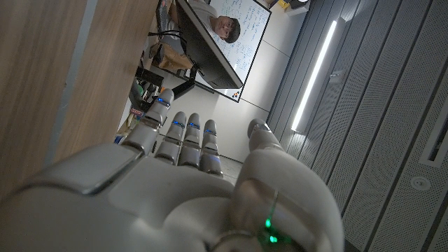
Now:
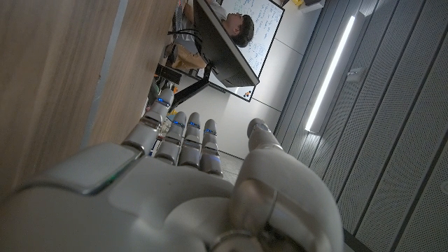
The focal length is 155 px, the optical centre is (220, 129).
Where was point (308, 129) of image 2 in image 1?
[294, 129]
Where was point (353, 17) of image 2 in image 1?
[335, 21]
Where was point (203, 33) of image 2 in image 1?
[187, 35]
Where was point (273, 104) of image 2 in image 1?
[261, 105]
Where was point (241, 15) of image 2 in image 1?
[228, 18]
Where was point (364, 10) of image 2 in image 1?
[345, 15]
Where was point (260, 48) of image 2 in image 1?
[247, 49]
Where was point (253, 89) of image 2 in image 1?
[241, 90]
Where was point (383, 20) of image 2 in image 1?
[361, 26]
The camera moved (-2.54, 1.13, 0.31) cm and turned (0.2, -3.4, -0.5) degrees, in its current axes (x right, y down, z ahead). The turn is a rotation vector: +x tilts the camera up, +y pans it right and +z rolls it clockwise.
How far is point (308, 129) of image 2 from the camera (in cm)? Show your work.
Match in image 1: (294, 129)
Lens distortion: small
Corrected for the turn = (294, 129) rotated by (-0.2, 3.4, 0.5) degrees = (306, 130)
Disparity in x = 306 - 308 = -2 px, too small to triangulate
Estimated depth ≈ 174.3 cm
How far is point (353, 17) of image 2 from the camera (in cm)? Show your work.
Match in image 1: (335, 21)
Lens distortion: small, but non-square pixels can throw off triangulation
Estimated depth ≈ 161.4 cm
